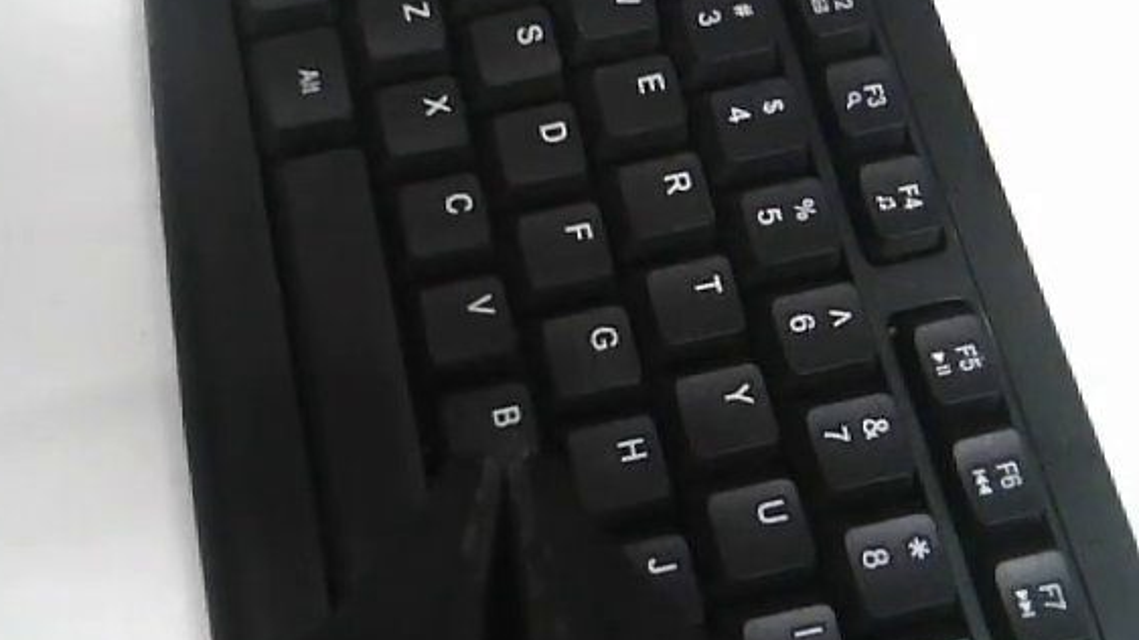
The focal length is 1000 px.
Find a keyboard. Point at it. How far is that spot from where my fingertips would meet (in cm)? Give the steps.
Where the fingertips would meet: at (502, 581), depth ≈ 12.0 cm
Keyboard: at (578, 158), depth ≈ 17.2 cm
Forward = object depth - fingertip depth = 17.2 - 12.0 = 5.2 cm
Right of the fingertips ≈ 1.4 cm
Down from the fingertips ≈ -5.8 cm
Straight-line distance = √(forward² + right² + down²) = √(5.2² + 1.4² + (-5.8)²) = 7.9 cm
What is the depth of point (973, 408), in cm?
16.0
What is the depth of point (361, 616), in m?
0.08
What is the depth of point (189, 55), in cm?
18.5
